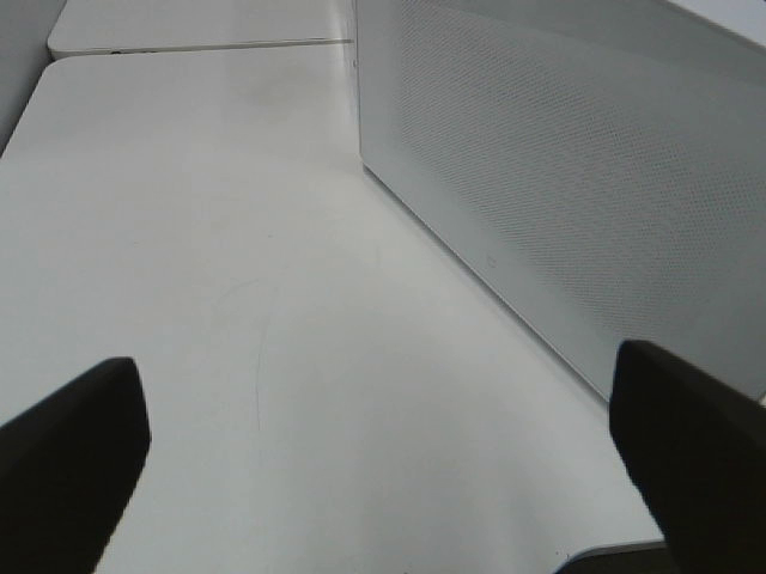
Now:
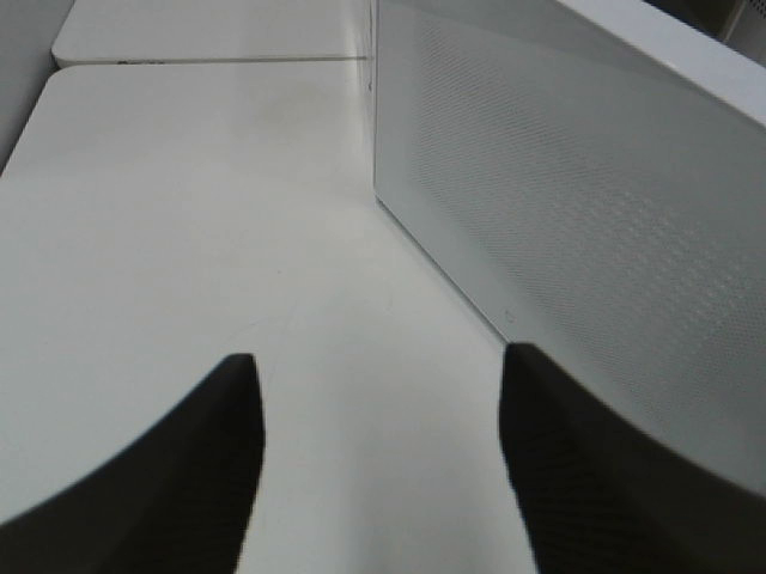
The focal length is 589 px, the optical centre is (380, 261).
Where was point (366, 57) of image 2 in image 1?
[351, 40]
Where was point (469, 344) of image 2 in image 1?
[456, 297]
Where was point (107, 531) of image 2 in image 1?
on the gripper
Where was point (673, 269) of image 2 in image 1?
[636, 184]
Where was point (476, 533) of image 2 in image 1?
[465, 466]
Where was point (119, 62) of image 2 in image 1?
[112, 53]
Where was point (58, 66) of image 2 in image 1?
[53, 58]
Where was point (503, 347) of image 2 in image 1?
[489, 298]
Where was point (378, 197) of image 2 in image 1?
[364, 164]
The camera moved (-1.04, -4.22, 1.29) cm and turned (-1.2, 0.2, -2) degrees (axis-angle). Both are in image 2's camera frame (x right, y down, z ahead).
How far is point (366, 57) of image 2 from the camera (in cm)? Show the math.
In image 1: (351, 40)
Lens distortion: small
Without the rotation = (351, 40) rotated by (1.2, -0.2, 2) degrees = (357, 25)
Parallax in y = 25 − 57 = -32 px
Pixels from centre = 25 − 261 = -236 px
Depth = (focal length × move down − pixels from centre × move ahead) ÷ parallax = (589 × (-4.22) − (-236) × 1.29) ÷ (-32) = (-2485.58 − (-304.44)) ÷ (-32) = -2181.14 ÷ (-32) = 68.2 cm
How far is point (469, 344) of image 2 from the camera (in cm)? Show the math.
In image 1: (456, 297)
Lens distortion: small
Without the rotation = (456, 297) rotated by (1.2, -0.2, 2) degrees = (453, 287)
Parallax in y = 287 − 344 = -57 px
Pixels from centre = 287 − 261 = 26 px
Depth = (focal length × move down − pixels from centre × move ahead) ÷ parallax = (589 × (-4.22) − 26 × 1.29) ÷ (-57) = (-2485.58 − 33.54) ÷ (-57) = -2519.12 ÷ (-57) = 44.2 cm
